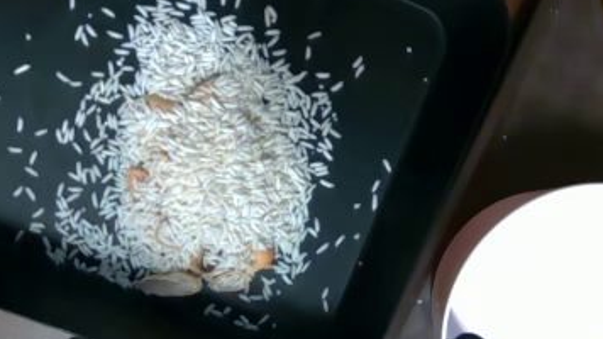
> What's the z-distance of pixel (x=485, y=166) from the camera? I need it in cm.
26 cm.
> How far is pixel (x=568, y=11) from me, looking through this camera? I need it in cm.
26 cm.
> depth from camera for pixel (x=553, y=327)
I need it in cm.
27 cm.
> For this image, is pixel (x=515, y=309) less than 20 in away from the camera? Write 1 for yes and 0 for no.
1
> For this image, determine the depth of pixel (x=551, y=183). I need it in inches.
10 in.
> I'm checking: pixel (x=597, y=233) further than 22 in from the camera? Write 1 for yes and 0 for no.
0
